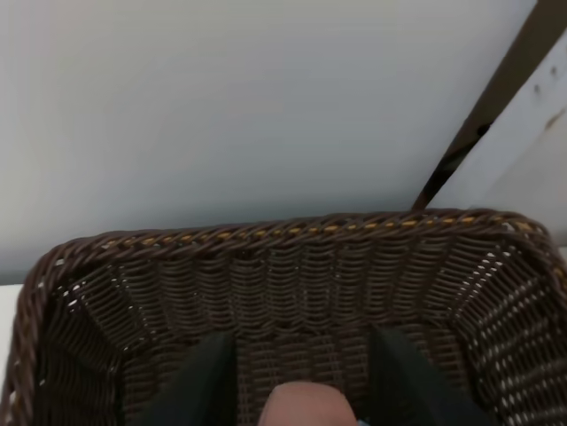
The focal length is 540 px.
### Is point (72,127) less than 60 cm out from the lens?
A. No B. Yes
B

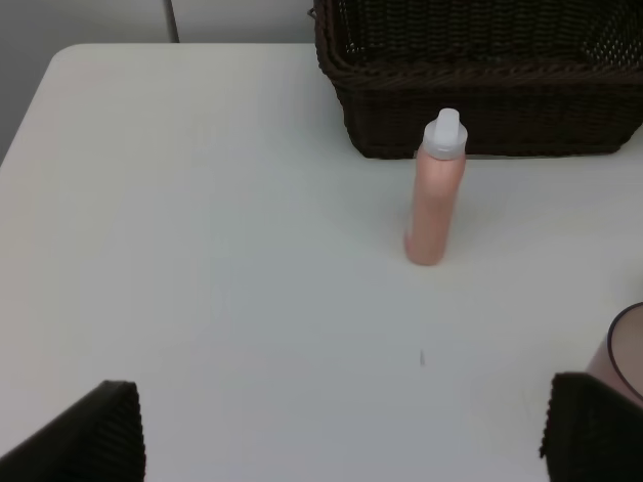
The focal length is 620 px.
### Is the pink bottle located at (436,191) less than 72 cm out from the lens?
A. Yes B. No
A

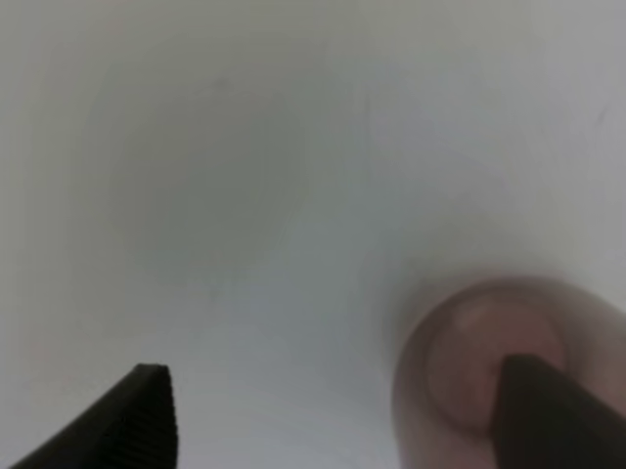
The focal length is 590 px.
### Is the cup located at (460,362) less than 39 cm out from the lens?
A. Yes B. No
A

